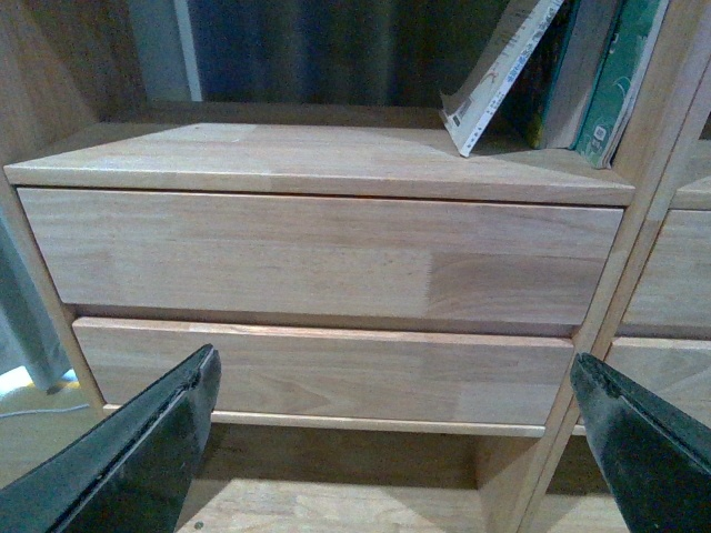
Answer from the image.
1. how far between the teal book seen at (617, 84) and the surface at (623, 70)
0.013 m
2. Which lies at the greater depth: the shelf seen at (322, 268) or the surface at (77, 489)?
(1) the shelf seen at (322, 268)
(2) the surface at (77, 489)
1
3. Which is closer: the surface at (513, 22), the surface at (623, 70)?
(1) the surface at (623, 70)
(2) the surface at (513, 22)
1
4. What's the depth of the teal book seen at (617, 84) in this frame?
(1) 0.741 m
(2) 2.582 m
(3) 0.397 m
(4) 1.383 m
3
5. Which is nearer in depth, the leaning paperback seen at (496, 77) or the surface at (296, 380)?
(1) the leaning paperback seen at (496, 77)
(2) the surface at (296, 380)
1
6. how far apart the shelf seen at (322, 268) and the leaning paperback seen at (496, 77)
(1) 0.405 m
(2) 0.156 m
(3) 0.252 m
3
7. Compare the depth of the surface at (126, 104) and the surface at (227, 234); which is closer to the camera?
(1) the surface at (227, 234)
(2) the surface at (126, 104)
1
